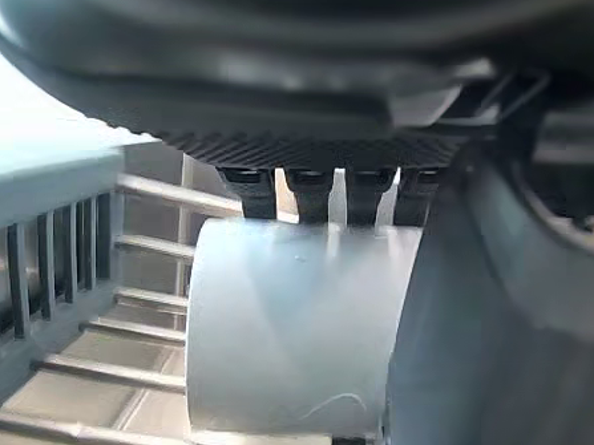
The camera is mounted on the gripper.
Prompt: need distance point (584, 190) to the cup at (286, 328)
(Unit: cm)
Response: 6.7 centimetres

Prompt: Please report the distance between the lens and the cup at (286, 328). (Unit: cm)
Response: 9.4 centimetres

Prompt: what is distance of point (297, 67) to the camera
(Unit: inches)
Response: 1.9 inches

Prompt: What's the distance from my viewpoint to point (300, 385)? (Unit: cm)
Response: 9.1 centimetres

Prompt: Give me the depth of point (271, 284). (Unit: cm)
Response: 9.8 centimetres

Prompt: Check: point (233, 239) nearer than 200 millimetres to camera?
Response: yes

